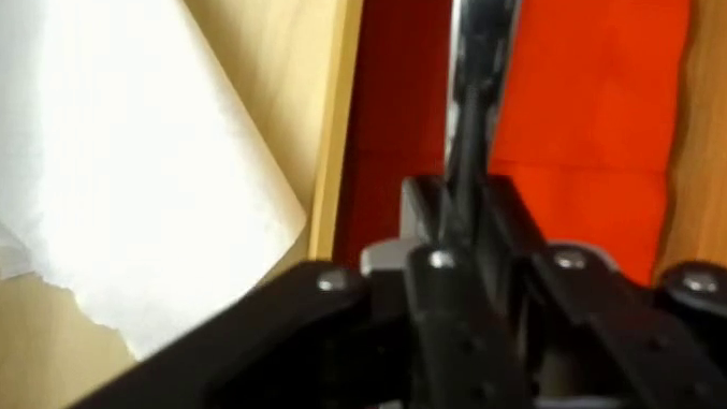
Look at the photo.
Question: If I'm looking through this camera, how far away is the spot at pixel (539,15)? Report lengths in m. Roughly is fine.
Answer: About 0.31 m.

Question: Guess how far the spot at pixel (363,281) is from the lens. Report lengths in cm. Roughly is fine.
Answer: About 12 cm.

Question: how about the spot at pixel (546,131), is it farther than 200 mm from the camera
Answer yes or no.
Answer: Yes.

